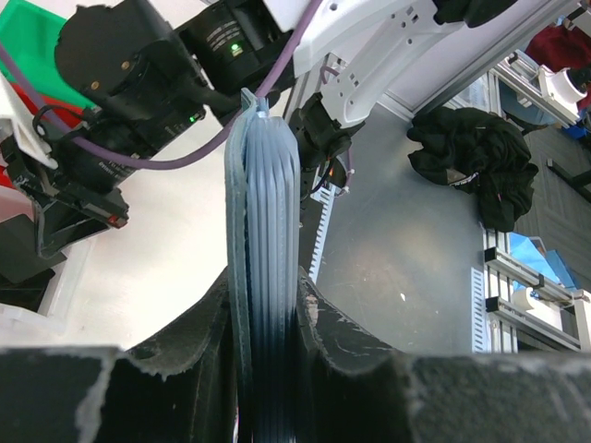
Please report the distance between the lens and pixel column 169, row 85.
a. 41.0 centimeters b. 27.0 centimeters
b
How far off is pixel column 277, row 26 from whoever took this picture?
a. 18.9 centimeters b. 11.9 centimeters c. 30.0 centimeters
c
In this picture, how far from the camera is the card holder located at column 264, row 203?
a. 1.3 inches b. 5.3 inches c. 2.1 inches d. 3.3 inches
d
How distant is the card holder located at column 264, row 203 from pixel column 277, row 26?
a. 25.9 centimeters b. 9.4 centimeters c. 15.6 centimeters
a
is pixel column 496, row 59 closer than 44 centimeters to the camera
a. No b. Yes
a
